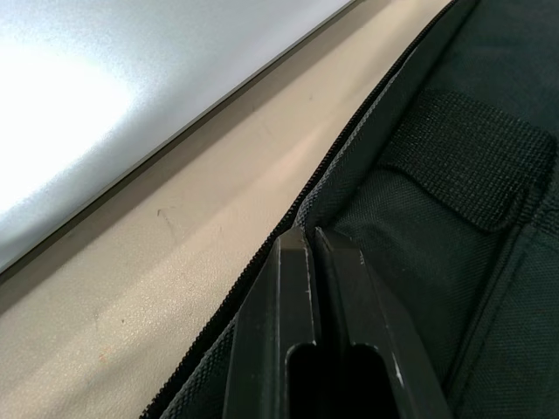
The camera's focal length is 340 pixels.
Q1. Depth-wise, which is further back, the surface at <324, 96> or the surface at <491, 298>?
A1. the surface at <324, 96>

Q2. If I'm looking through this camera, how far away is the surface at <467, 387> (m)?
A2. roughly 0.084 metres

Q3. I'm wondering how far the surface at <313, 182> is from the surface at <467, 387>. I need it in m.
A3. roughly 0.068 metres

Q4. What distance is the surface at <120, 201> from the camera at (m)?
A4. roughly 0.117 metres

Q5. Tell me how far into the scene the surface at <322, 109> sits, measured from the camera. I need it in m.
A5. roughly 0.139 metres

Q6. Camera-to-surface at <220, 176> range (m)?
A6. roughly 0.126 metres

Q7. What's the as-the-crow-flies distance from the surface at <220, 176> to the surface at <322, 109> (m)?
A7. roughly 0.050 metres

